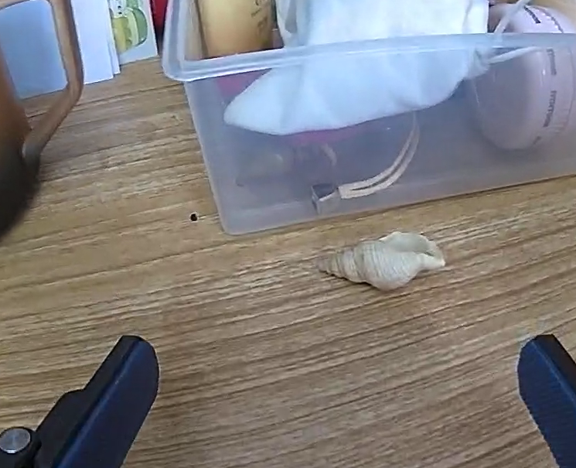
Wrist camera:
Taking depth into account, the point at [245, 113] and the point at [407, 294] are 8 centimetres apart.
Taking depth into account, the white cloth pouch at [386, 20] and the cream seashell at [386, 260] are 7 centimetres apart.
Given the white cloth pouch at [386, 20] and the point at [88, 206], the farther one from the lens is the point at [88, 206].
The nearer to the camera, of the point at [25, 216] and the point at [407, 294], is the point at [407, 294].
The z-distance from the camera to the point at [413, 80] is 13 centimetres.
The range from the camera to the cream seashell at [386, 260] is 15 centimetres.
